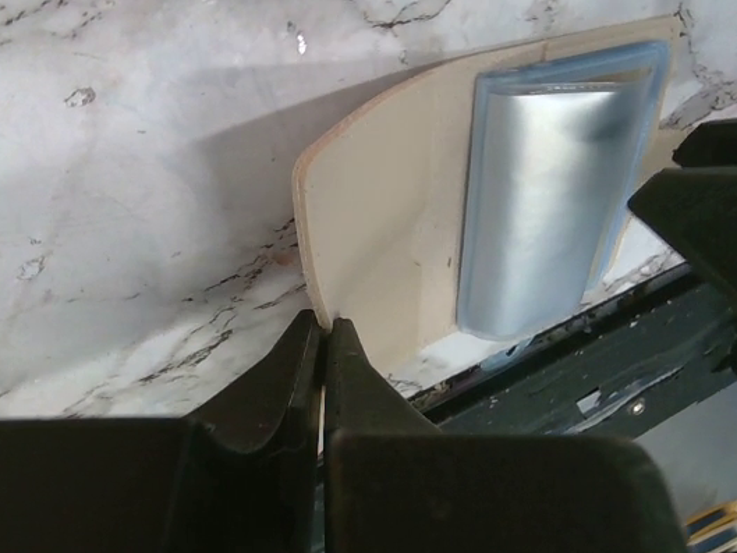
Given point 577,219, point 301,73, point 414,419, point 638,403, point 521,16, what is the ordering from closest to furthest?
1. point 414,419
2. point 301,73
3. point 521,16
4. point 577,219
5. point 638,403

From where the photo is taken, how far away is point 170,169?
0.130 meters

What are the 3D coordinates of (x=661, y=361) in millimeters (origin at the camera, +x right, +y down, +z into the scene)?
(172, 50, 327)

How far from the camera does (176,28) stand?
11.4 centimetres

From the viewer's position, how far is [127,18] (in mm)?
109

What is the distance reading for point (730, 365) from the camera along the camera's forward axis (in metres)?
0.378

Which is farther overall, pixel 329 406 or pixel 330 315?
pixel 330 315

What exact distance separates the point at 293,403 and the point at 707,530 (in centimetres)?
67.1

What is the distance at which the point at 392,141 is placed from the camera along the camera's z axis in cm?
14.7

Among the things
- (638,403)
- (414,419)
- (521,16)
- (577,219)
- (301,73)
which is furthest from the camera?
(638,403)

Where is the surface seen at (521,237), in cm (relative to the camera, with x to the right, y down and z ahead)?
(5.0, -1.3, 18.1)

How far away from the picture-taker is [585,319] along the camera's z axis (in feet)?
0.933

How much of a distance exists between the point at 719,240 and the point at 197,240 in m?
0.126

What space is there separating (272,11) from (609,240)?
147 mm

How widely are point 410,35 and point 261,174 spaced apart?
0.175 feet

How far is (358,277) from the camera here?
161 millimetres

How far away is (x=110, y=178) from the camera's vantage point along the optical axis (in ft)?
0.408

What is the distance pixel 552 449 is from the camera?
0.112ft

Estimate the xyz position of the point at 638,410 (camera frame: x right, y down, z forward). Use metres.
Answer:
(0.166, 0.082, 0.342)

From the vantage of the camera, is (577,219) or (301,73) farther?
(577,219)

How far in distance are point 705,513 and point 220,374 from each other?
618 millimetres

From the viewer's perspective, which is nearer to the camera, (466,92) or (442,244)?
(466,92)

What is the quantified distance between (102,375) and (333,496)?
0.142 m
